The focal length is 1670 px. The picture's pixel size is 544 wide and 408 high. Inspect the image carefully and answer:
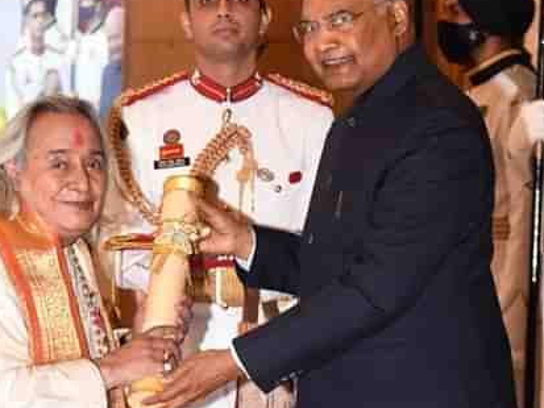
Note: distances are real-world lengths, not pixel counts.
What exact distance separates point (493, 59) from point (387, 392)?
3902mm

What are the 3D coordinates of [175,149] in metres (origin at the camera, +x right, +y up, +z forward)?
(-0.27, 0.16, 4.76)

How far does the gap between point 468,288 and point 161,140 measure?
1422 mm

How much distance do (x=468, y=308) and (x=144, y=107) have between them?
5.05ft

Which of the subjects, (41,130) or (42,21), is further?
(42,21)

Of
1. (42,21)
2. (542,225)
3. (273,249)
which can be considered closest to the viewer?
(273,249)

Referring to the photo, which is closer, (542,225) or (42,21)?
(542,225)

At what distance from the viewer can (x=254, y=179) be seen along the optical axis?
185 inches

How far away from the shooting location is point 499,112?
721 cm

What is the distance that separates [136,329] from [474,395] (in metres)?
0.80

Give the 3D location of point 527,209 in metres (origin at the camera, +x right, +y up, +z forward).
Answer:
(1.08, -0.02, 7.08)

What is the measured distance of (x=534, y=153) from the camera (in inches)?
259

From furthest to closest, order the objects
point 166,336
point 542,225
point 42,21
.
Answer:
1. point 42,21
2. point 542,225
3. point 166,336

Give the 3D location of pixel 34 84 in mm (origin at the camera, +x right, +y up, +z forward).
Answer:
(-1181, 594, 8318)

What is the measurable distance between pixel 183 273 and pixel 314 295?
0.95 feet

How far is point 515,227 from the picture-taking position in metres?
7.13

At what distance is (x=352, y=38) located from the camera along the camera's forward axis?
12.2 feet

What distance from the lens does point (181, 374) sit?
3.53 meters

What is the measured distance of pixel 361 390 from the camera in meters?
3.66

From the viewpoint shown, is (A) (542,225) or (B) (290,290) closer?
(B) (290,290)

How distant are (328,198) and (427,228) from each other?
0.30 metres

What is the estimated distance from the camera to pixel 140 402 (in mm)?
3453

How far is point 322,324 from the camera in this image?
359 centimetres
